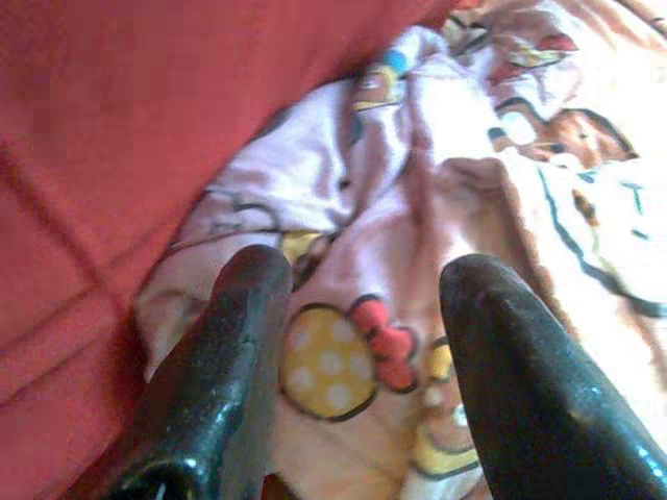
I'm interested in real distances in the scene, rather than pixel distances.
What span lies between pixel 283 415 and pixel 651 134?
0.470 meters

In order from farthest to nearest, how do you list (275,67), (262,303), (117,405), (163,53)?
(117,405) → (275,67) → (163,53) → (262,303)

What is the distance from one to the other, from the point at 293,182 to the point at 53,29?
0.212 meters

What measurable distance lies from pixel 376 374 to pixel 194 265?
0.133 metres

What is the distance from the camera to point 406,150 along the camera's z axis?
1.051 feet

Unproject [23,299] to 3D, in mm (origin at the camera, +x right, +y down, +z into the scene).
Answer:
(-98, 15, 133)

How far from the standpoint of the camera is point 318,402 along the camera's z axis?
0.828 feet

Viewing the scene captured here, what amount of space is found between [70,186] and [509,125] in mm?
430

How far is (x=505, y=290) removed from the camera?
0.080m

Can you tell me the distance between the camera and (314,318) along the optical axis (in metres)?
0.257

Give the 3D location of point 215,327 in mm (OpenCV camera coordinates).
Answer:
(-19, 12, 68)

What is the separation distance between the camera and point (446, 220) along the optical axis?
0.848ft

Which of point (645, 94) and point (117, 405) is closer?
point (117, 405)

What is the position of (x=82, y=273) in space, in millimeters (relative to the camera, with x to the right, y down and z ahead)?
(-93, 8, 156)

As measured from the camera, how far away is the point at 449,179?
0.879ft

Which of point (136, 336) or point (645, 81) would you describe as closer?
point (136, 336)

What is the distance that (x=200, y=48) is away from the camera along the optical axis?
0.137 metres

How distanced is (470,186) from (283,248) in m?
0.126

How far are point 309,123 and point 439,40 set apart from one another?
0.288m

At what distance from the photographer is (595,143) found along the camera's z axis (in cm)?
42.5

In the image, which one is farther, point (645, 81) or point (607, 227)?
point (645, 81)

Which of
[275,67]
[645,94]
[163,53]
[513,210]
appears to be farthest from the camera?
[645,94]

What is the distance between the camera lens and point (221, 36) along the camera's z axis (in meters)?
0.143
